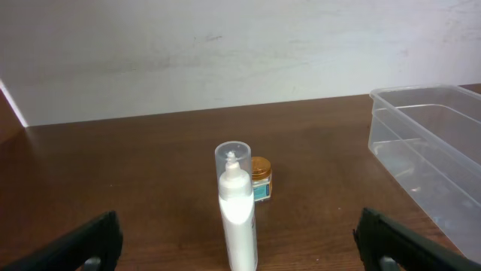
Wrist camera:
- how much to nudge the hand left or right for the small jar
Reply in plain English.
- 2.6 cm to the right, approximately.
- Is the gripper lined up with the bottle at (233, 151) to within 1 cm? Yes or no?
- No.
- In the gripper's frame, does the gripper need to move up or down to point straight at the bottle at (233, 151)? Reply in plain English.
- Shift down.
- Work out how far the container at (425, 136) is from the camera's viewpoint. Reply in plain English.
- About 27.3 cm from the camera.
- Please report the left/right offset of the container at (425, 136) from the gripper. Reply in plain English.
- Close to 20.8 cm to the right.
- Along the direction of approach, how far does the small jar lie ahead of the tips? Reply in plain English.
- 19.8 cm more.
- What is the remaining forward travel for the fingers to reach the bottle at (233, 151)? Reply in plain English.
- Estimated 9.6 cm.
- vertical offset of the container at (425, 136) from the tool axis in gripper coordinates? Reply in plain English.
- It's 4.8 cm down in the gripper's frame.
